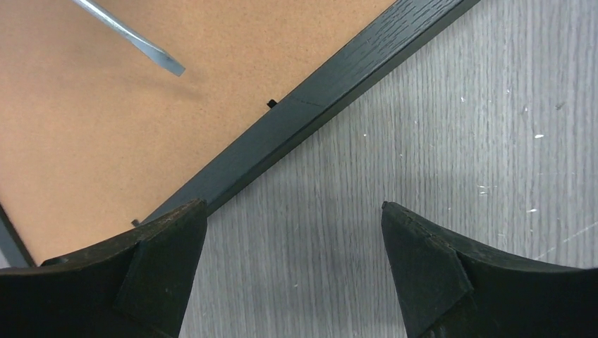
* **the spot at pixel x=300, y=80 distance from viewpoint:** 14.8 centimeters
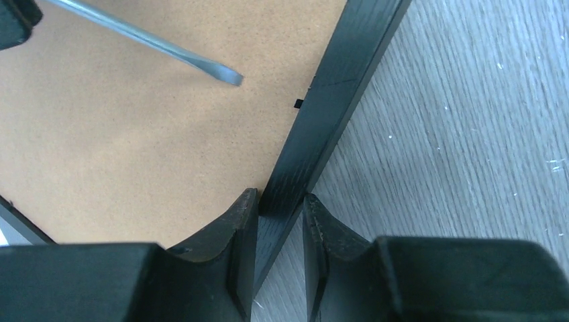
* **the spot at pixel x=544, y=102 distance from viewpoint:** 10.9 centimeters
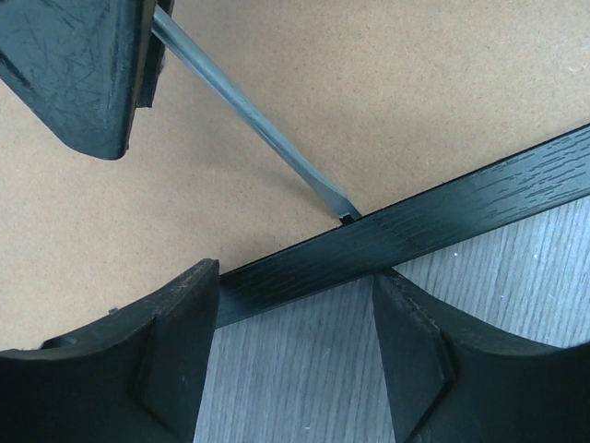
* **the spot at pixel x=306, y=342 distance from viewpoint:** 16.7 centimeters
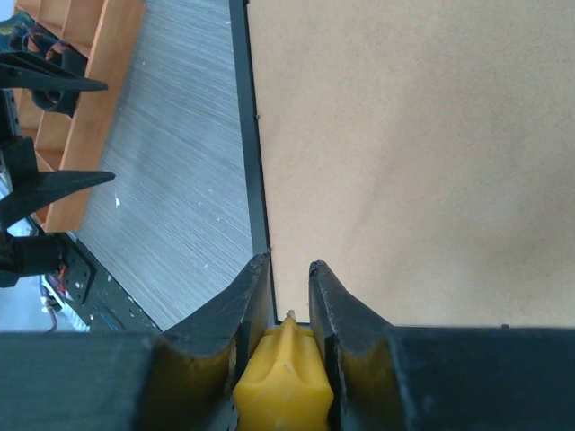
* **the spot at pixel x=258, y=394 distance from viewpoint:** 6.9 centimeters
